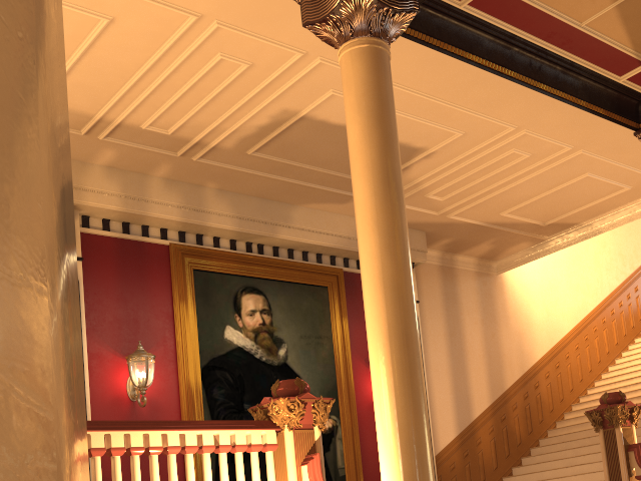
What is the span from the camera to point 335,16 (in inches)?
252

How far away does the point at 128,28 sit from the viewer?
7.77 meters

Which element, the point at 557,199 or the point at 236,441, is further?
the point at 557,199

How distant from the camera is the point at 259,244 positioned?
11475mm

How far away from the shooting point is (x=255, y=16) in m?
7.71

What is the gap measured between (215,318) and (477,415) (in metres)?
4.77

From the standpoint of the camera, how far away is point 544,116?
31.8 feet

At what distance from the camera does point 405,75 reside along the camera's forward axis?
871cm

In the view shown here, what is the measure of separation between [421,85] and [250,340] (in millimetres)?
3808

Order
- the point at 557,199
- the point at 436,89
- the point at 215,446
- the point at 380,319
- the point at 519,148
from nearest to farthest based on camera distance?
the point at 380,319 → the point at 215,446 → the point at 436,89 → the point at 519,148 → the point at 557,199

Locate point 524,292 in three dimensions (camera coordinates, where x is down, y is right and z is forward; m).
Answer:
(0.83, 3.48, 14.79)

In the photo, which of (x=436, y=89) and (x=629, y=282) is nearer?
(x=436, y=89)

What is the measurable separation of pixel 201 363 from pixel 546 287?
724 centimetres

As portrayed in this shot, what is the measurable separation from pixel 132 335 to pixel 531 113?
4957 mm

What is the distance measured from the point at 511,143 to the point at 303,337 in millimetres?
3526

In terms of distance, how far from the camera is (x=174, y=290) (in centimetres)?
1047

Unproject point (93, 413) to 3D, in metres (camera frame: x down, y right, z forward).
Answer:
(1.83, -2.38, 9.44)

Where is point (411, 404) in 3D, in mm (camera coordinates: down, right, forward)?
(1031, 582, 5503)

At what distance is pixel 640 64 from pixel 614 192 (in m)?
3.67

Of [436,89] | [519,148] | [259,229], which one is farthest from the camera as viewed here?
[259,229]

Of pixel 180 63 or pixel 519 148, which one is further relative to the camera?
pixel 519 148

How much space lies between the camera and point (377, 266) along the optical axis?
5822 mm

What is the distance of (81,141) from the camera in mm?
9537
